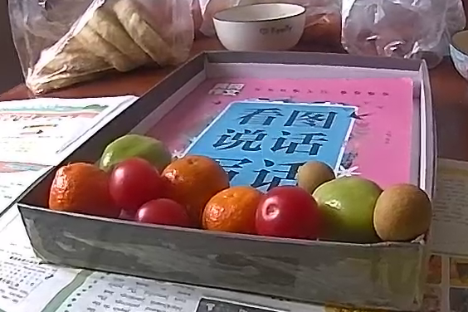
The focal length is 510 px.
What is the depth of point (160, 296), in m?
0.256
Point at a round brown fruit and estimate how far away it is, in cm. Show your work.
Pixel: (402, 215)
Endpoints: (373, 212), (431, 212)
Size in pixels = 431 - 373 = 58 px
Real size ≈ 2.5 cm
Depth = focal length · real size / size in pixels = 510 · 2.5 / 58 = 22.0 cm
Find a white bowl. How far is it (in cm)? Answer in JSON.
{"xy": [254, 27], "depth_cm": 54.5}
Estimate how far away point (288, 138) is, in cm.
38.1
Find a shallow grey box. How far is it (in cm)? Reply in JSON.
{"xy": [314, 271], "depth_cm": 23.4}
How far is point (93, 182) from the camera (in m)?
0.260
